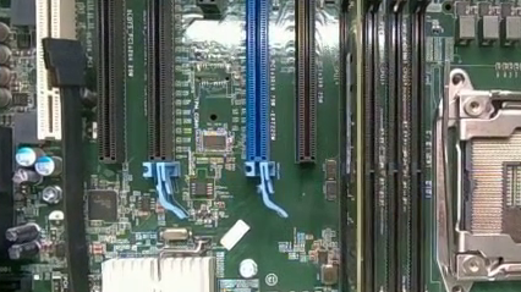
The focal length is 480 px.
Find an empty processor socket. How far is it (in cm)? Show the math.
Pixel: (517, 181)
Edge pixels: (516, 93), (519, 279)
Span in pixels = sqrt((519 - 516)^2 + (279 - 93)^2) = 186 px
Real span: about 8.2 cm
Distance = focal length * real span / span in pixels = 480 * 8.2 / 186 = 21.2 cm
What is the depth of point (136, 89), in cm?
20.5
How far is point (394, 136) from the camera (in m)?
0.211
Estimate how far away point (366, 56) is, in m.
0.209
